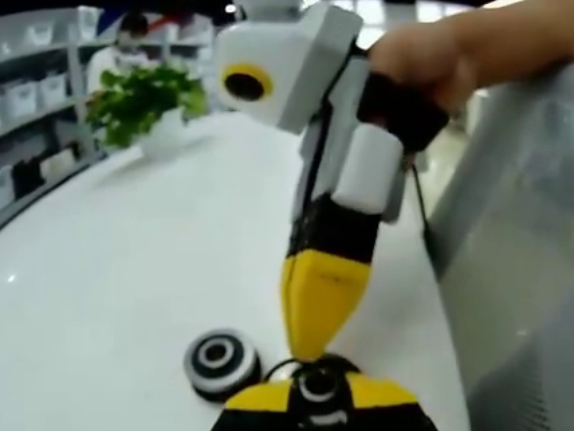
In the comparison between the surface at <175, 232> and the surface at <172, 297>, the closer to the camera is the surface at <172, 297>.
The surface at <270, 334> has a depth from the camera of 17 cm.
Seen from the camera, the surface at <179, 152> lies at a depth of 79 cm.
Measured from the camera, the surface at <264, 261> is 24 cm away.
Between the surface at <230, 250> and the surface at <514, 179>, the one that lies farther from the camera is the surface at <230, 250>.
